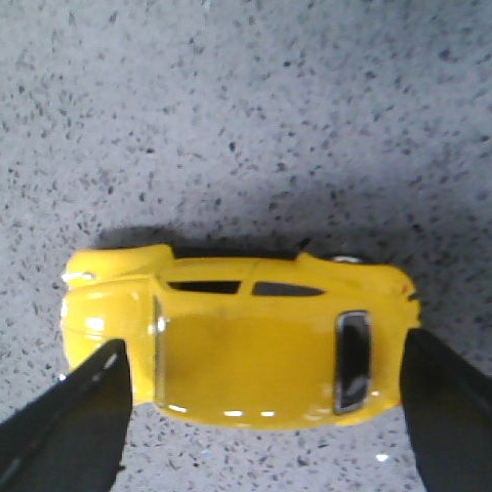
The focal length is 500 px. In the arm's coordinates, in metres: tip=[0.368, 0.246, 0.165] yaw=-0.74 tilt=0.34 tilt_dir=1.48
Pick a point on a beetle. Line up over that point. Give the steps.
Beetle: at (247, 343)
Where the gripper would land: (282, 361)
Error right in the image ≈ -0.008 m
Error up in the image ≈ 0.005 m
Image right, in the arm's axes = (cos(yaw), sin(yaw)) = (cos(-0.74), sin(-0.74)) = (0.738, -0.674)
Image up, in the arm's axes = (-sin(yaw), cos(yaw)) = (0.674, 0.738)
Move = error right * image right + error up * image up = -0.008 * (0.738, -0.674) + 0.005 * (0.674, 0.738) = (-0.003, 0.009) m
Goal = tip + move = (0.368, 0.246) + (-0.003, 0.009) = (0.365, 0.255) m
Distance to move = sqrt((-0.003)^2 + 0.009^2) = 0.009 m
Already lined up (within 0.02 m)? 0.009 < 0.02, so yes
